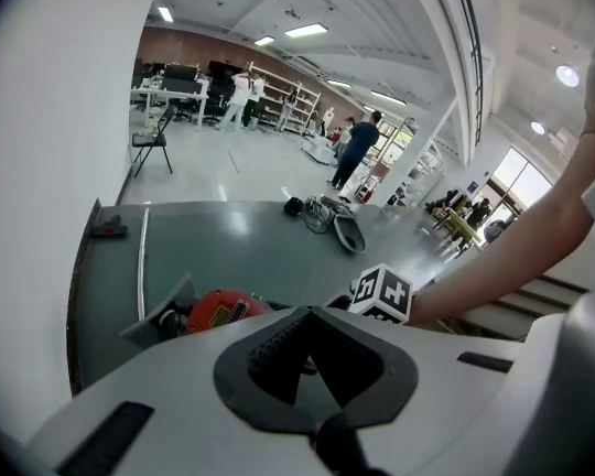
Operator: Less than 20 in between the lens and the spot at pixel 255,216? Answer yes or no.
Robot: No
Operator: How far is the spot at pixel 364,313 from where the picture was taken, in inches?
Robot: Maybe 8.0 in.
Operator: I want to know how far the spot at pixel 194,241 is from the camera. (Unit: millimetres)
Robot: Depth: 991 mm.
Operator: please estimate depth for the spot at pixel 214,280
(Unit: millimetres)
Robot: 886 mm from the camera.
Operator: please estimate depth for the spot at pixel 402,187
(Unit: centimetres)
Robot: The depth is 303.8 cm.
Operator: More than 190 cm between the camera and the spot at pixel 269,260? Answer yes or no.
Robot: No
